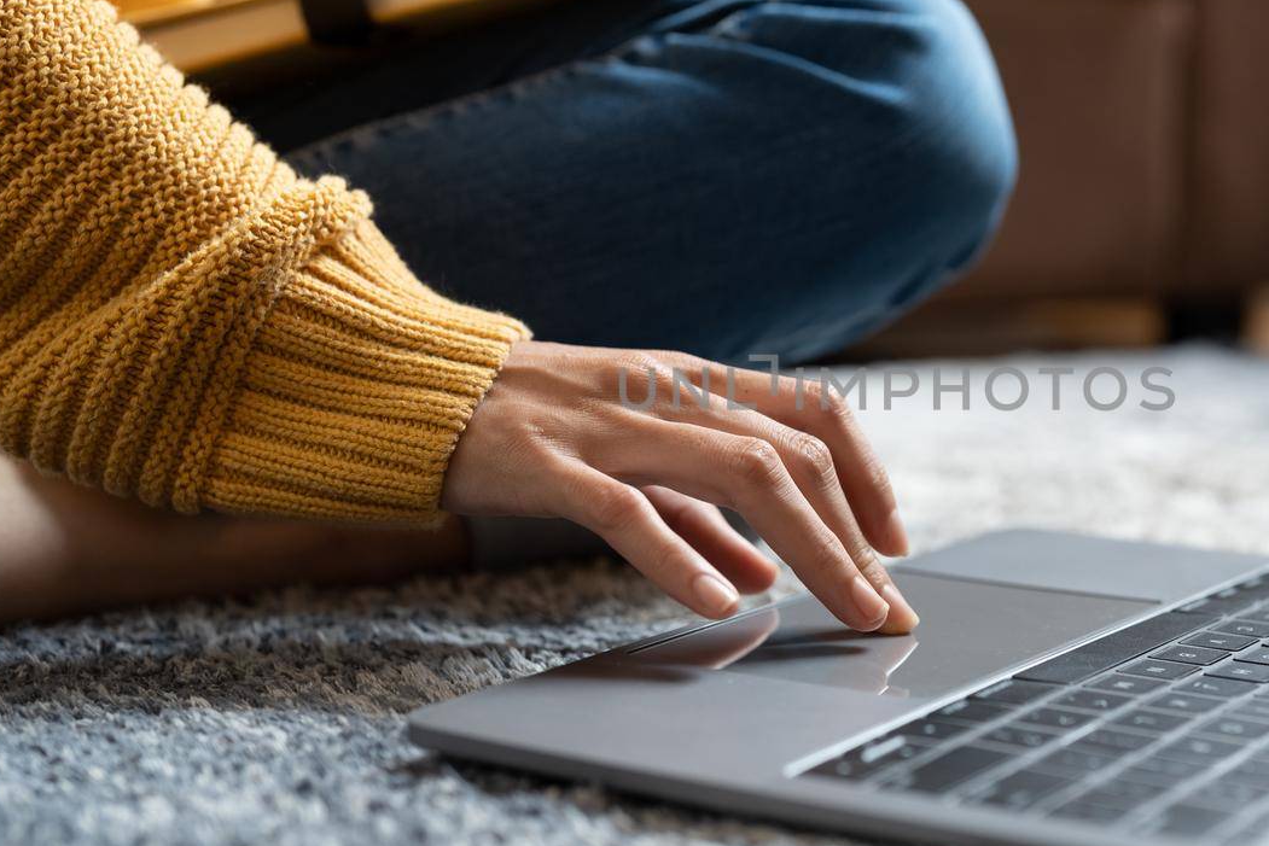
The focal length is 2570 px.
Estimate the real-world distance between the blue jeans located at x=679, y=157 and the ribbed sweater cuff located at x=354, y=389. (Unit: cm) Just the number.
22.5
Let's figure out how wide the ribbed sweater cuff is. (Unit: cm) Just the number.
9.5
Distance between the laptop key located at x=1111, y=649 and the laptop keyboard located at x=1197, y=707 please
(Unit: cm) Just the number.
6.5
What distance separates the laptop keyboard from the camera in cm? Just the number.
73.3
